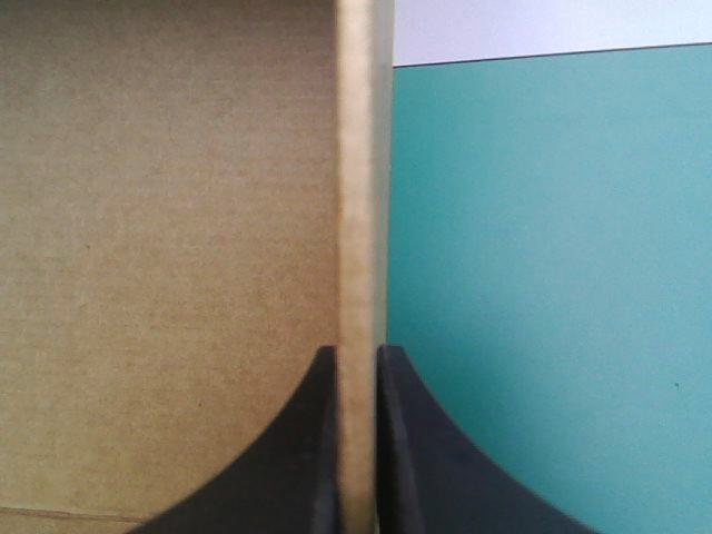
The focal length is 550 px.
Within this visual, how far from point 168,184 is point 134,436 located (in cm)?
7.8

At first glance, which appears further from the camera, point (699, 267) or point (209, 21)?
point (699, 267)

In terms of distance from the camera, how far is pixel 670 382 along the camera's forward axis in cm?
26.7

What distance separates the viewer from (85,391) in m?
0.168

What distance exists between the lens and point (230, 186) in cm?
15.6

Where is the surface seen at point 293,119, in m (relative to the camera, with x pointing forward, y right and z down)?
(0.153, -0.017, -0.034)

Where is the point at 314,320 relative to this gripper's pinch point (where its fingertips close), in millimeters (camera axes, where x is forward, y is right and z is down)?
(37, -13, -9)

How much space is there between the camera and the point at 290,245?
157 millimetres

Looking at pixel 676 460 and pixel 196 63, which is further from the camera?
pixel 676 460

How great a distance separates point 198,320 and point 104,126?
62mm

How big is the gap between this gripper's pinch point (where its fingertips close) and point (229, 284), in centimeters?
5.6

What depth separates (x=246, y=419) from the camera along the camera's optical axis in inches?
6.52

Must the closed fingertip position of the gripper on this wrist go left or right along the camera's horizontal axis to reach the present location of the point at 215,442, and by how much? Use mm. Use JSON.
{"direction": "left", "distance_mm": 44}

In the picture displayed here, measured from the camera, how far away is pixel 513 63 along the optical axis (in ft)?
1.179

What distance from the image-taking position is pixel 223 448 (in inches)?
6.63

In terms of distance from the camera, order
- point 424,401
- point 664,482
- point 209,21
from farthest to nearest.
point 664,482 → point 209,21 → point 424,401

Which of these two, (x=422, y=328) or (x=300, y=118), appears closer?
(x=300, y=118)

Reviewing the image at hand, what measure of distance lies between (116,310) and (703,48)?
1.116 ft

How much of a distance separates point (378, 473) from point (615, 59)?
318 millimetres

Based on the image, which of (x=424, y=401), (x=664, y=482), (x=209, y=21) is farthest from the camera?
(x=664, y=482)

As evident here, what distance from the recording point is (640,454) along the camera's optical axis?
0.854 ft

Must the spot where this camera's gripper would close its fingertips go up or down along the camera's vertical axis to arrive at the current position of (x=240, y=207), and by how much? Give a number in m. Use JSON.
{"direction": "up", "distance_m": 0.042}

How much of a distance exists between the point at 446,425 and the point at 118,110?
12.6 cm

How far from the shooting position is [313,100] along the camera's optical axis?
0.152 meters

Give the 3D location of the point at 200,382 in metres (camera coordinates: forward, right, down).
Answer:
(0.164, -0.046, 0.042)

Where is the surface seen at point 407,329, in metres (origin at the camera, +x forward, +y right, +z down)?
(0.322, 0.031, 0.052)

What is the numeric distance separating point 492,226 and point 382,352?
0.761 feet
